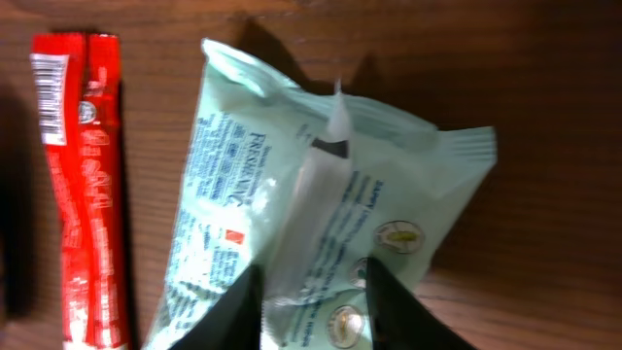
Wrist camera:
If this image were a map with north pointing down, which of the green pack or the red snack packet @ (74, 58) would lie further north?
the green pack
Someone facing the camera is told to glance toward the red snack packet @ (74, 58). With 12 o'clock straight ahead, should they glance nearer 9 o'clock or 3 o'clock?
3 o'clock
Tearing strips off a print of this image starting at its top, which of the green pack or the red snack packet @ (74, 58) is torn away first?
the red snack packet
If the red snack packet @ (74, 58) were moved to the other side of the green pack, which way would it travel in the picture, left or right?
right
